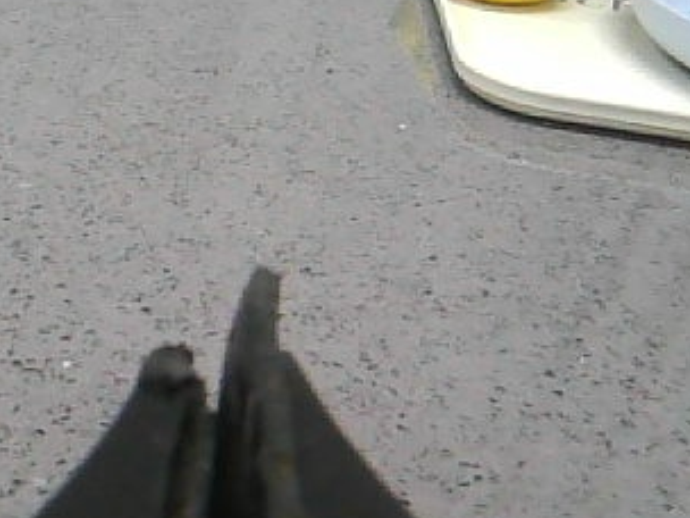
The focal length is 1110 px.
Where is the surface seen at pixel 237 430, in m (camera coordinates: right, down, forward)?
(-0.011, 0.017, 0.112)

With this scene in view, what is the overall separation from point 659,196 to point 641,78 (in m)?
0.129

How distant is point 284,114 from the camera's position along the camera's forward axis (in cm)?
39.7

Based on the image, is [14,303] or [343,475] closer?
[343,475]

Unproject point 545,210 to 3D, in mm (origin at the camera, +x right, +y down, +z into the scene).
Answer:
(64, -16, 364)

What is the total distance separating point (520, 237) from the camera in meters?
0.343

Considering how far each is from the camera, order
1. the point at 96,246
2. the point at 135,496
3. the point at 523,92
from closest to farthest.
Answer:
the point at 135,496, the point at 96,246, the point at 523,92

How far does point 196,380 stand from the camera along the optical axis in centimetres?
11.6

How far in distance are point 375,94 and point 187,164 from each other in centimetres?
11.0

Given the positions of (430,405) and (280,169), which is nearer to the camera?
(430,405)

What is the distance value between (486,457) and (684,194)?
18.2 cm

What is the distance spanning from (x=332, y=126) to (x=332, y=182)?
0.046m

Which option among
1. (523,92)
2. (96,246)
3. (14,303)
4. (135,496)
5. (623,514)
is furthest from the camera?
(523,92)

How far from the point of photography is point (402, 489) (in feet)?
0.772

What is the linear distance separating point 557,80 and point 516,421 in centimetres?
24.8

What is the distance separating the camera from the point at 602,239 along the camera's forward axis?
1.154 feet

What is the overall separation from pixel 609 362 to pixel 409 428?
6.7 cm

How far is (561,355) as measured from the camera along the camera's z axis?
0.290m

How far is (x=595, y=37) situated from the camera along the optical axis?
21.62 inches

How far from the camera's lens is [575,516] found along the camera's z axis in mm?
239

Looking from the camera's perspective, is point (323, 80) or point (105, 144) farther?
point (323, 80)

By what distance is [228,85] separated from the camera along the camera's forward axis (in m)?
0.411

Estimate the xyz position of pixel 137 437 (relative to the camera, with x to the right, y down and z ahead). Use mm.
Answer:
(-19, 16, 100)
